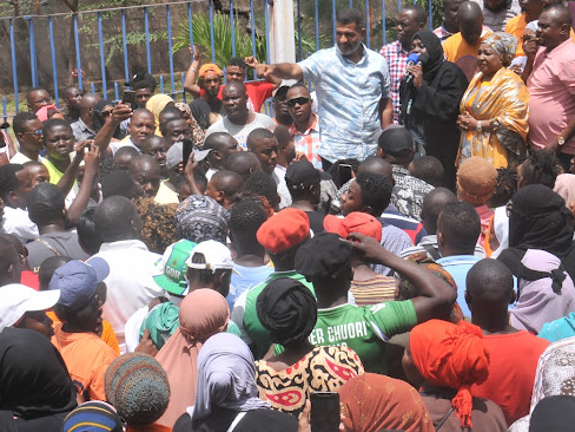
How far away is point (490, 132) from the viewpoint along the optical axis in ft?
23.7

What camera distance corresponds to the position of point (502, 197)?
626 cm

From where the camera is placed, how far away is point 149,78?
9.80m

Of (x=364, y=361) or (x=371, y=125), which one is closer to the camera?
(x=364, y=361)

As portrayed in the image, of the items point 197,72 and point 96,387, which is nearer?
point 96,387

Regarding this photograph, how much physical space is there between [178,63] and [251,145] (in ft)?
41.5

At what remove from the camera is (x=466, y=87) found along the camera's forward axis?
769 centimetres

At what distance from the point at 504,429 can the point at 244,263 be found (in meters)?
1.88

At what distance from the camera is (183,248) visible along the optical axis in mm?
4664

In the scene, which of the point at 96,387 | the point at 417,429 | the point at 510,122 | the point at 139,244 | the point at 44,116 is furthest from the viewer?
the point at 44,116

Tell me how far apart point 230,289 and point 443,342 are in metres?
1.54

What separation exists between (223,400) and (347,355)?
0.58m

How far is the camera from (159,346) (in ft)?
14.5

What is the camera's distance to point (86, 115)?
8.87 metres

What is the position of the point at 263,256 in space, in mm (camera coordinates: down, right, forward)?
(221, -131, 5236)

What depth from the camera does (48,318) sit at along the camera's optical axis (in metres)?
4.27

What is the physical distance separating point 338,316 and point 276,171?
2.95m

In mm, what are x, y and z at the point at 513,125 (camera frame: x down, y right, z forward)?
(-667, 1669, 7105)

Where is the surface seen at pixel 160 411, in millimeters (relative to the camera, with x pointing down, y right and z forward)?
(740, -480, 3655)

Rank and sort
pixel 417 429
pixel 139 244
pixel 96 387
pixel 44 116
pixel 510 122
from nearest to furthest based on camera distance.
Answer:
1. pixel 417 429
2. pixel 96 387
3. pixel 139 244
4. pixel 510 122
5. pixel 44 116

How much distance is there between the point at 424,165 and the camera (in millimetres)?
6462

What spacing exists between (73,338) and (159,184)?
2.44 meters
